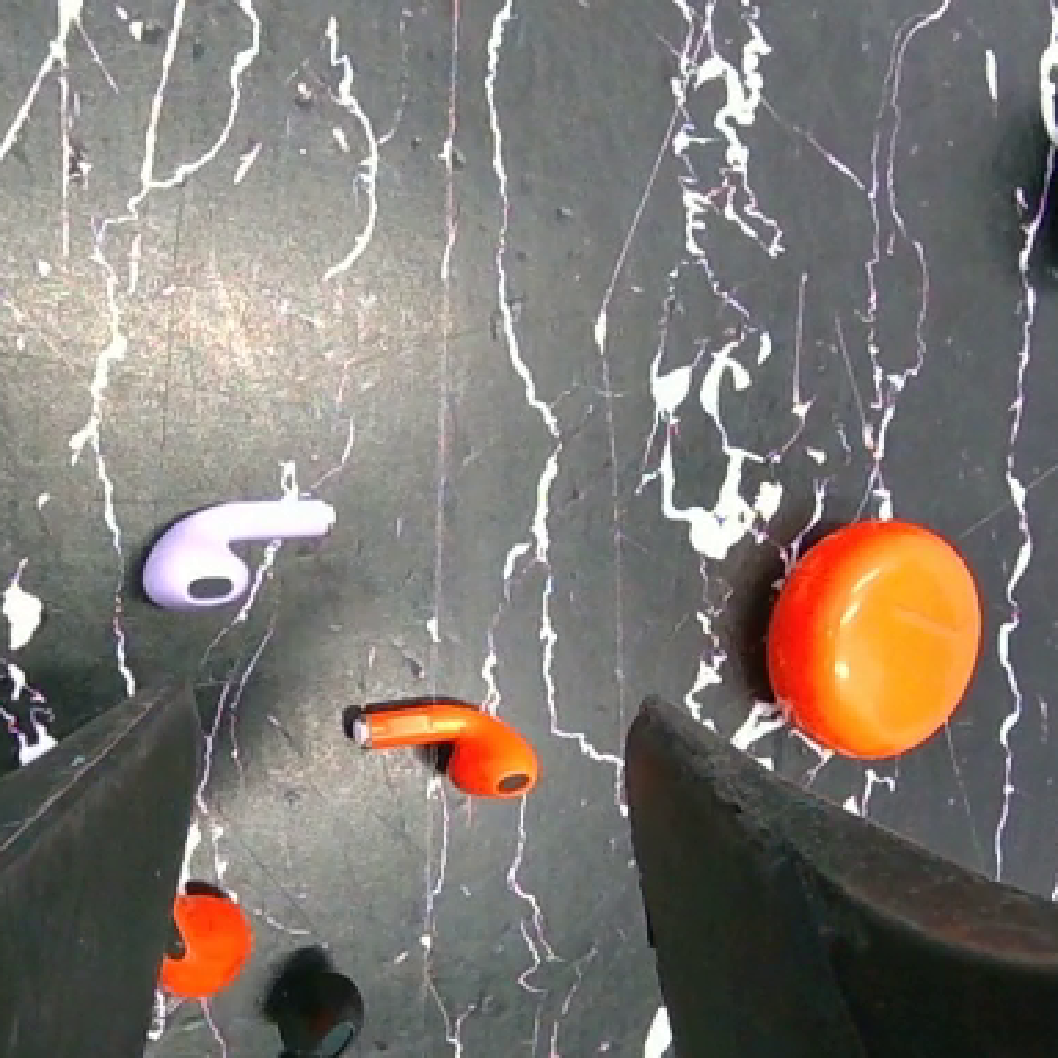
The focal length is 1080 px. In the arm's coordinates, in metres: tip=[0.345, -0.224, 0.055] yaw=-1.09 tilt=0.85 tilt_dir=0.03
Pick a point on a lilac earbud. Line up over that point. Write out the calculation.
Lilac earbud: pixel (196, 568)
Where the gripper would land: (306, 660)
Gap right in the picture: about -0.019 m
Gap up in the picture: about 0.017 m
Picture right, in the arm's axes = (cos(yaw), sin(yaw)) = (cos(-1.09), sin(-1.09)) = (0.462, -0.887)
Picture up, in the arm's axes = (-sin(yaw), cos(yaw)) = (0.887, 0.462)
Move = gap right * picture right + gap up * picture up = -0.019 * (0.462, -0.887) + 0.017 * (0.887, 0.462) = (0.006, 0.025) m
Goal = tip + move = (0.345, -0.224) + (0.006, 0.025) = (0.351, -0.199) m
Distance to move = sqrt(0.006^2 + 0.025^2) = 0.026 m
Lined up to begin with (within 0.02 m)? 0.026 >= 0.02, so no
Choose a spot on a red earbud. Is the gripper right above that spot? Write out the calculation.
Red earbud: pixel (489, 753)
Where the gripper would land: (306, 660)
Gap right in the picture: about 0.029 m
Gap up in the picture: about -0.016 m
Picture right, in the arm's axes = (cos(yaw), sin(yaw)) = (cos(-1.09), sin(-1.09)) = (0.462, -0.887)
Picture up, in the arm's axes = (-sin(yaw), cos(yaw)) = (0.887, 0.462)
Move = gap right * picture right + gap up * picture up = 0.029 * (0.462, -0.887) + (-0.016) * (0.887, 0.462) = (-0.001, -0.033) m
Goal = tip + move = (0.345, -0.224) + (-0.001, -0.033) = (0.344, -0.257) m
Distance to move = sqrt((-0.001)^2 + (-0.033)^2) = 0.033 m
Lined up (within 0.02 m)? 0.033 >= 0.02, so no
